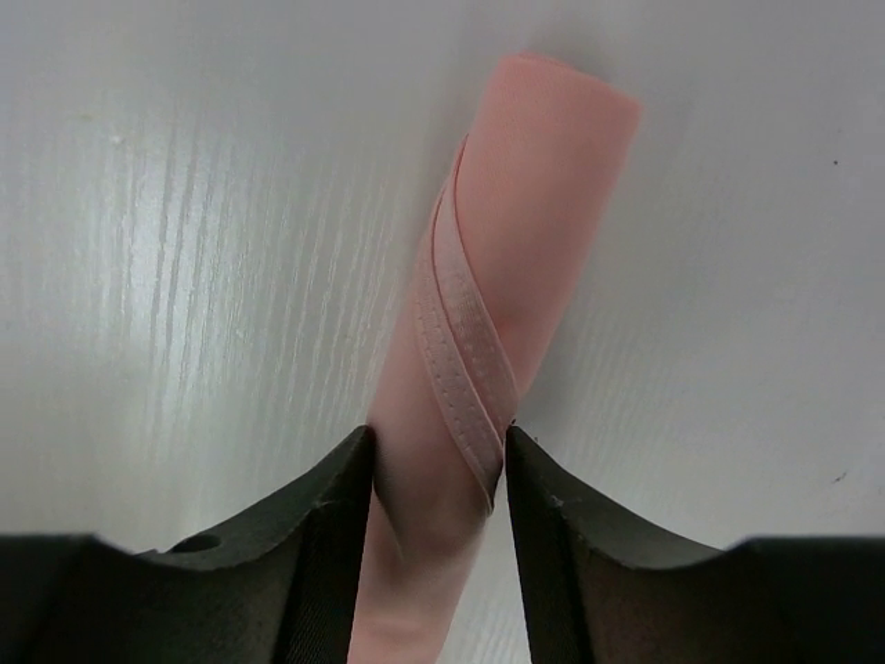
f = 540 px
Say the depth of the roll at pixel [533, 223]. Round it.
roughly 5 in
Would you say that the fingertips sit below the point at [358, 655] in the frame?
no
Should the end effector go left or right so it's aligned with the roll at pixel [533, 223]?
right
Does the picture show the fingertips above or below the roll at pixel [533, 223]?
below
